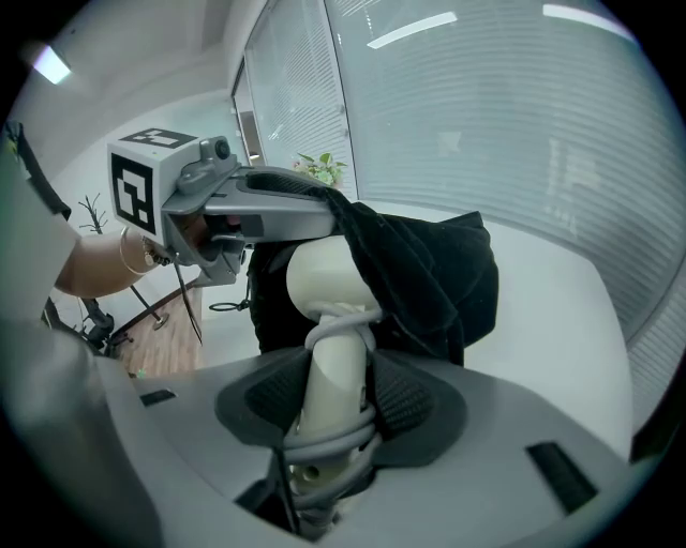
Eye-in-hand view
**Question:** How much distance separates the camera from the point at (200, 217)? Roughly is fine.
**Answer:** Roughly 9 cm from the viewpoint.

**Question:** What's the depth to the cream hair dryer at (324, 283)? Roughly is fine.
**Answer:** Somewhere near 10 cm.

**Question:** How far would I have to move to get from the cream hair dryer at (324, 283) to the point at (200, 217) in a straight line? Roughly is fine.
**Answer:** About 10 cm.

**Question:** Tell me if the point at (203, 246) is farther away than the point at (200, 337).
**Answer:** no

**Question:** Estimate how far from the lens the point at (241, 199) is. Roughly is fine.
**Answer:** Around 9 cm.

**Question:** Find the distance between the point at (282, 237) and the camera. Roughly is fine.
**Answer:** Its depth is about 12 cm.

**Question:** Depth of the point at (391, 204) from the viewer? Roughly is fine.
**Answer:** Approximately 52 cm.

